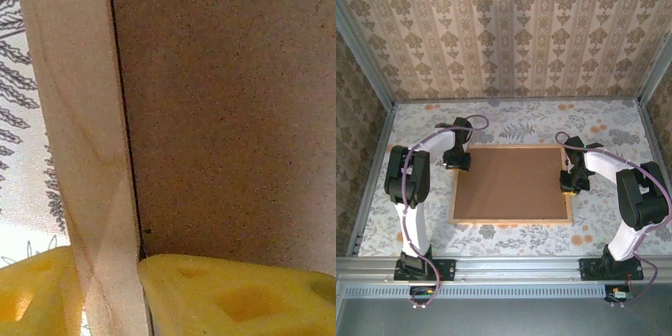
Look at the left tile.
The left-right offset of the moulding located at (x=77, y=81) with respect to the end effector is 15 millimetres to the left.
